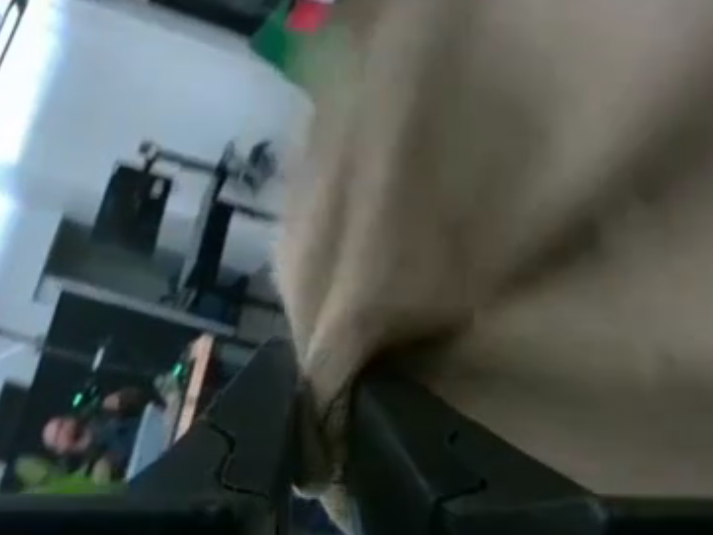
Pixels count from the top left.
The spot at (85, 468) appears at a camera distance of 317.4 cm.
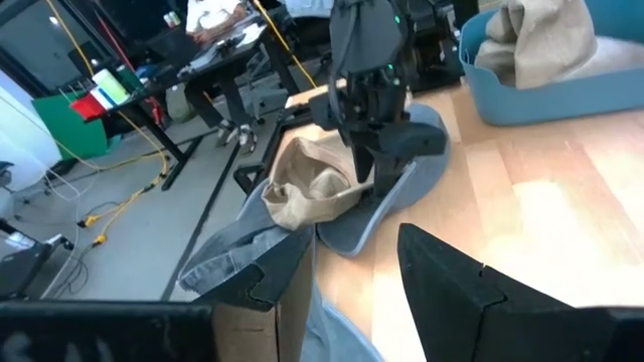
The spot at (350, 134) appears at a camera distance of 39.4 cm.
